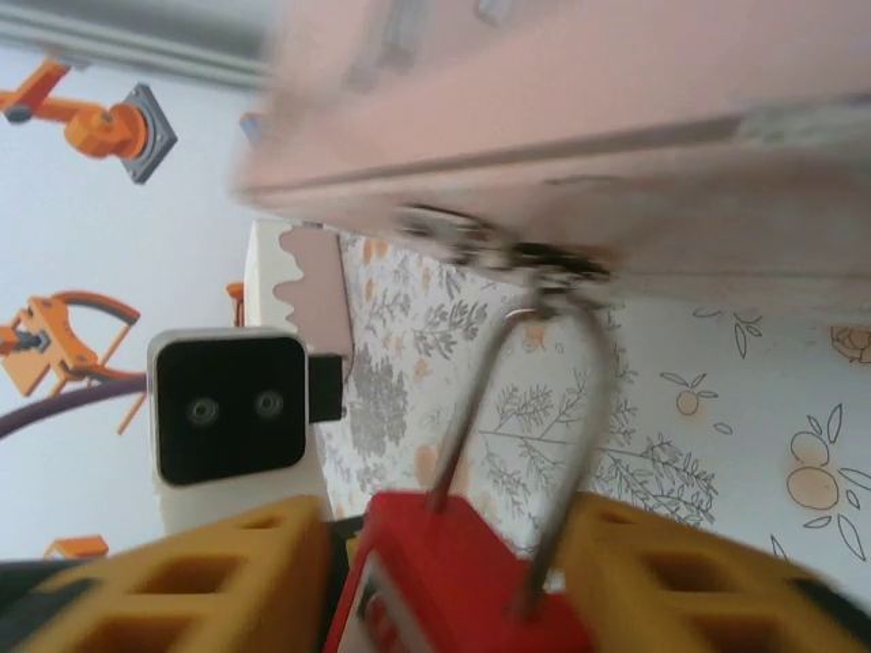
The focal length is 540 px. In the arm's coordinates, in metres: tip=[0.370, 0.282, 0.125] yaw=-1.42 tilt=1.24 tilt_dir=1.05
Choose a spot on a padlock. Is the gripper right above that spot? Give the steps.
Padlock: pixel (437, 584)
Spot straight below the gripper: (440, 520)
Error right in the picture ≈ 0.017 m
Error up in the picture ≈ -0.005 m
Picture right, in the arm's axes = (cos(yaw), sin(yaw)) = (cos(-1.42), sin(-1.42)) = (0.150, -0.989)
Picture up, in the arm's axes = (-sin(yaw), cos(yaw)) = (0.989, 0.150)
Move = error right · picture right + error up · picture up = 0.017 · (0.150, -0.989) + (-0.005) · (0.989, 0.150) = (-0.002, -0.018) m
Goal = tip + move = (0.370, 0.282) + (-0.002, -0.018) = (0.368, 0.264) m
Distance to move = √((-0.002)² + (-0.018)²) = 0.018 m
Lined up (within 0.02 m)? 0.018 < 0.02, so yes
